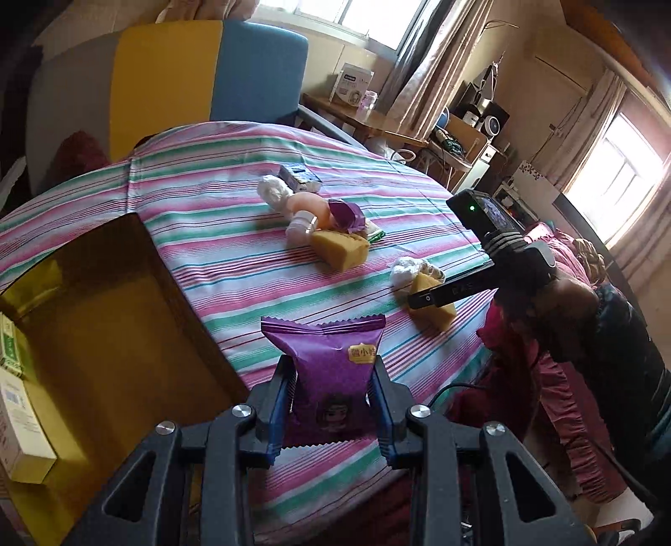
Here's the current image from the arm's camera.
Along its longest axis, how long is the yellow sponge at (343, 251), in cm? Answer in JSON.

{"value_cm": 7.6}

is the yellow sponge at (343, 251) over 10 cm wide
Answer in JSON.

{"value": false}

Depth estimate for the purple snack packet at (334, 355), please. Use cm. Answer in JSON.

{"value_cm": 10.4}

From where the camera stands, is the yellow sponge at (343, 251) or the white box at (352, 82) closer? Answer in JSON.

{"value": "yellow sponge"}

